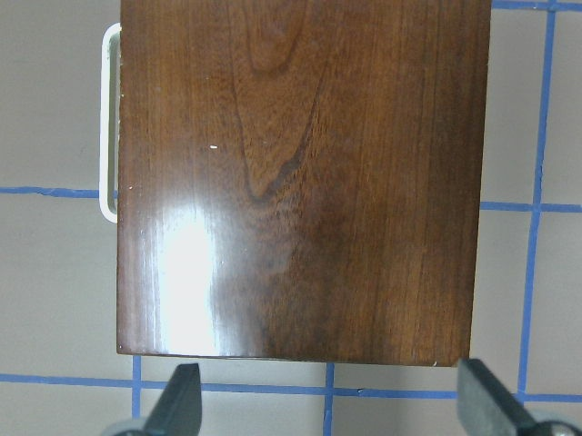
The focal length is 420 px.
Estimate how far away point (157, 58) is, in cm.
29.3
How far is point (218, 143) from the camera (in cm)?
29.7
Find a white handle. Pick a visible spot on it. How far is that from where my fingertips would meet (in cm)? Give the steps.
Where the fingertips would meet: at (326, 370), depth: about 16.0 cm
White handle: at (110, 47), depth: about 36.6 cm
Forward = object depth - fingertip depth = 36.6 - 16.0 = 20.6 cm
Right of the fingertips: about -17.2 cm
Down from the fingertips: about -20.7 cm
Straight-line distance = sqrt(forward^2 + right^2 + down^2) = sqrt(20.6^2 + (-17.2)^2 + (-20.7)^2) = 33.9 cm
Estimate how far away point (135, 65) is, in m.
0.29
